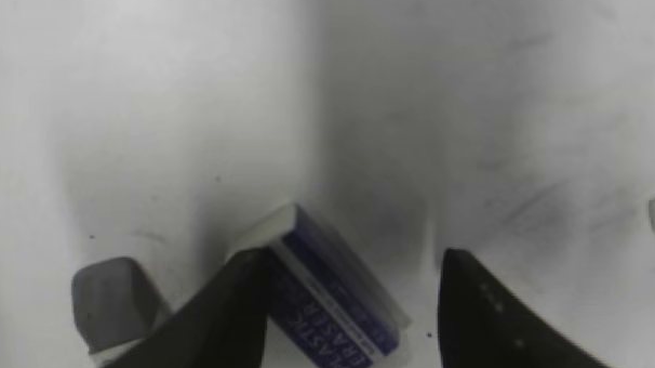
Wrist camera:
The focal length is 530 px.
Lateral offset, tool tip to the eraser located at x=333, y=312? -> Left: 0.004 m.
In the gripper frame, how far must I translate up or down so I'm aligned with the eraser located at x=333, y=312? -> Down: 0.007 m.
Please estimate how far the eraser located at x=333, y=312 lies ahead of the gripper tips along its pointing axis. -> Approximately 0.006 m.
